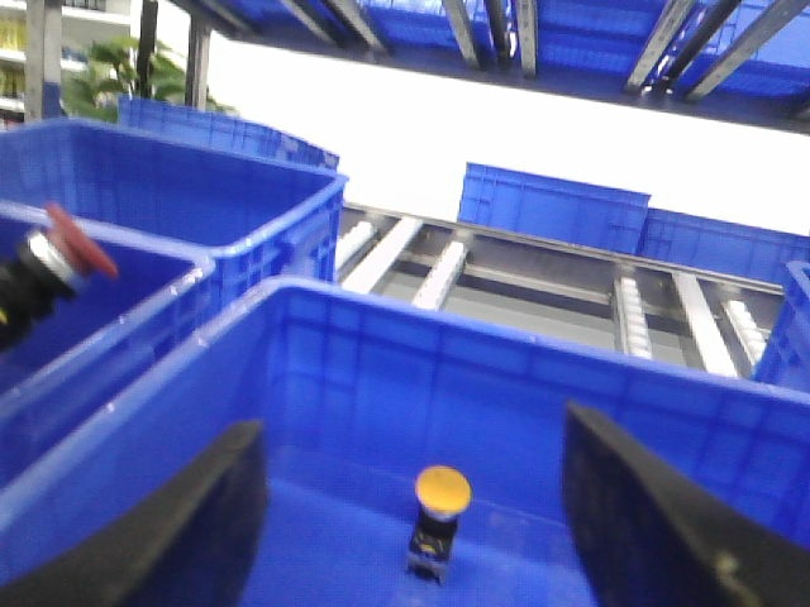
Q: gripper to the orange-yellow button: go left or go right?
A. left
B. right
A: B. right
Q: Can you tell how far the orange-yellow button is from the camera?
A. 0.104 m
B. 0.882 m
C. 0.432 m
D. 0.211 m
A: C. 0.432 m
